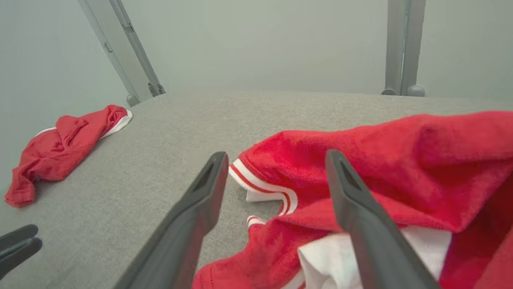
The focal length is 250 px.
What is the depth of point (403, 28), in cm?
54.8
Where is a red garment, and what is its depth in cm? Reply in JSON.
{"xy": [478, 176], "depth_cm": 11.8}
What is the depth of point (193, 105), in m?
0.475
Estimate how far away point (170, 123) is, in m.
0.426
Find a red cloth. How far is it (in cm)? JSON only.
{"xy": [59, 148], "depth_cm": 39.0}
